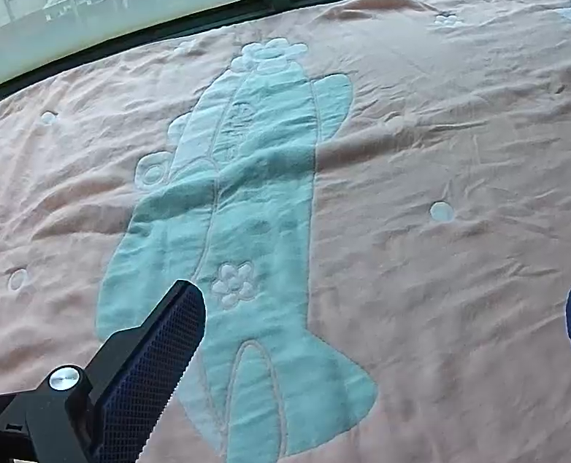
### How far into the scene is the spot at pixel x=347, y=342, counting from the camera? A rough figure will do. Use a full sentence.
The camera's distance to the spot at pixel x=347, y=342 comes out to 285 mm.

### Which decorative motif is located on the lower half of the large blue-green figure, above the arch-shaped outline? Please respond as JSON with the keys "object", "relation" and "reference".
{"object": "flower motif", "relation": "on", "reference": "large blue-green figure"}

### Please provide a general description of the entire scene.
The photo shows a wrinkled, soft-colored fabric spread across most of the view, decorated with a large light blue-green figure and small floral and round motifs. Part of a dark gripper extends into the frame from the lower left, and a small portion of another dark part is visible at the right edge. A pale area with a dark border appears in the upper left corner.

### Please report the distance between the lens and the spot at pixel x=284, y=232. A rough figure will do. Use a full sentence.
In this image, the depth of the spot at pixel x=284, y=232 is roughly 356 mm.

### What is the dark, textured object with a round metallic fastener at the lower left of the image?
A gripper finger

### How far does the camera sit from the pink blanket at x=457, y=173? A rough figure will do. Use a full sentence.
In camera coordinates, the pink blanket at x=457, y=173 has a depth of 360 mm.

